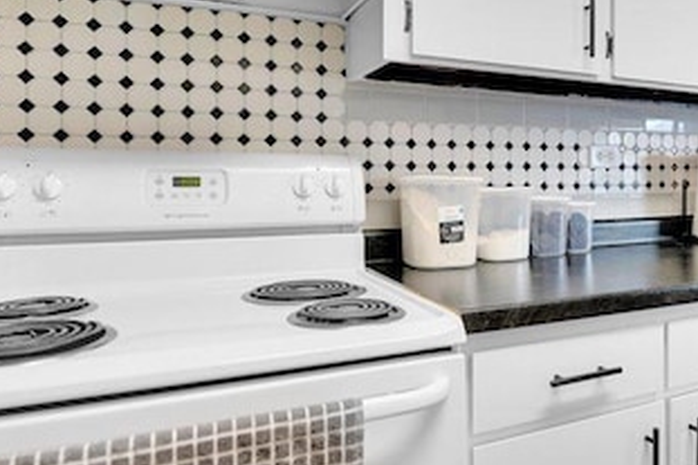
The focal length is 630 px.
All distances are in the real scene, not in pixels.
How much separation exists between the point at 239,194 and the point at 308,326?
1.70 ft

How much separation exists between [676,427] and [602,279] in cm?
34

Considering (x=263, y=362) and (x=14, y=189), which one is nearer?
(x=263, y=362)

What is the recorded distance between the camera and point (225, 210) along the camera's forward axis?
4.74 feet

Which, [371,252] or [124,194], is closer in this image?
[124,194]

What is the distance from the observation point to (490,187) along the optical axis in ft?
5.73

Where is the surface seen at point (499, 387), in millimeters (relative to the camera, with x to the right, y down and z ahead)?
(269, 271, 1105)

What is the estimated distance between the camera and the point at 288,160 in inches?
58.5

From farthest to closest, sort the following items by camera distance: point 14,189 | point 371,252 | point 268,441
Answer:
1. point 371,252
2. point 14,189
3. point 268,441

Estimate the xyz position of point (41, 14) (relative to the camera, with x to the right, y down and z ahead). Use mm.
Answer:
(-628, -470, 1492)

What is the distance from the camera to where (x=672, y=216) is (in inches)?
77.9

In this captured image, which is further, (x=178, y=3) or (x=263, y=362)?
(x=178, y=3)

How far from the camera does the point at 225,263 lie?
4.76 ft

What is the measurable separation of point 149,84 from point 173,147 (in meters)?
0.15

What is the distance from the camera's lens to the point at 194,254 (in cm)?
144

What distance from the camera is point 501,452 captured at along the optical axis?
1.12m

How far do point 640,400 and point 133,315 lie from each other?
0.95 meters

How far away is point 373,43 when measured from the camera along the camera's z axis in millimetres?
1427

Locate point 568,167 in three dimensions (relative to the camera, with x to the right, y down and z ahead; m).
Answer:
(0.68, -0.20, 1.86)

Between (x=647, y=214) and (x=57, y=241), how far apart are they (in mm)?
1631

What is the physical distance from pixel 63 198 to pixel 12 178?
3.6 inches

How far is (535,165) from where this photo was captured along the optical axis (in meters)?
1.83

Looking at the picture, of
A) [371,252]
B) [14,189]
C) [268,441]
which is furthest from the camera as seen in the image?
[371,252]
